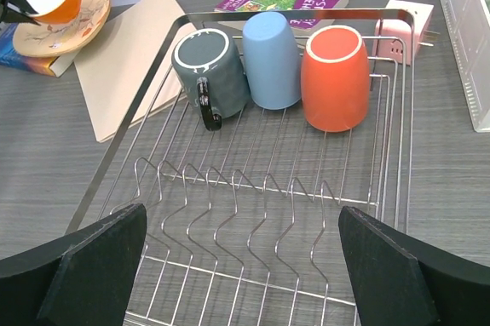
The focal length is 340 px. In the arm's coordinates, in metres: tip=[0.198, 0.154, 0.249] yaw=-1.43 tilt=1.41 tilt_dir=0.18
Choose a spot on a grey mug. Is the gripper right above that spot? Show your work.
Grey mug: at (212, 66)
Spot straight below the gripper: (298, 305)
Offset right in the picture ≈ -0.070 m
Offset up in the picture ≈ 0.252 m
Picture right, in the arm's axes = (cos(yaw), sin(yaw)) = (cos(-1.43), sin(-1.43)) = (0.140, -0.990)
Picture up, in the arm's axes = (-sin(yaw), cos(yaw)) = (0.990, 0.140)
Move = offset right × picture right + offset up × picture up = -0.070 × (0.140, -0.990) + 0.252 × (0.990, 0.140) = (0.240, 0.105) m
Goal = tip + move = (0.198, 0.154) + (0.240, 0.105) = (0.438, 0.259) m
Distance to move = √(0.240² + 0.105²) = 0.262 m
Lined up (within 0.02 m)? 0.262 ≥ 0.02, so no
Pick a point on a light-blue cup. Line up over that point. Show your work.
Light-blue cup: at (272, 56)
Spot straight below the gripper: (298, 305)
Offset right in the picture ≈ 0.000 m
Offset up in the picture ≈ 0.258 m
Picture right, in the arm's axes = (cos(yaw), sin(yaw)) = (cos(-1.43), sin(-1.43)) = (0.140, -0.990)
Picture up, in the arm's axes = (-sin(yaw), cos(yaw)) = (0.990, 0.140)
Move = offset right × picture right + offset up × picture up = 0.000 × (0.140, -0.990) + 0.258 × (0.990, 0.140) = (0.255, 0.036) m
Goal = tip + move = (0.198, 0.154) + (0.255, 0.036) = (0.453, 0.190) m
Distance to move = √(0.255² + 0.036²) = 0.258 m
Already lined up (within 0.02 m)? 0.258 ≥ 0.02, so no
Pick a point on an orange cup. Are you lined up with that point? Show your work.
Orange cup: at (337, 77)
Spot straight below the gripper: (298, 305)
Offset right in the picture ≈ 0.068 m
Offset up in the picture ≈ 0.207 m
Picture right, in the arm's axes = (cos(yaw), sin(yaw)) = (cos(-1.43), sin(-1.43)) = (0.140, -0.990)
Picture up, in the arm's axes = (-sin(yaw), cos(yaw)) = (0.990, 0.140)
Move = offset right × picture right + offset up × picture up = 0.068 × (0.140, -0.990) + 0.207 × (0.990, 0.140) = (0.214, -0.038) m
Goal = tip + move = (0.198, 0.154) + (0.214, -0.038) = (0.412, 0.116) m
Distance to move = √(0.214² + (-0.038)²) = 0.217 m
Lined up (within 0.02 m)? 0.217 ≥ 0.02, so no
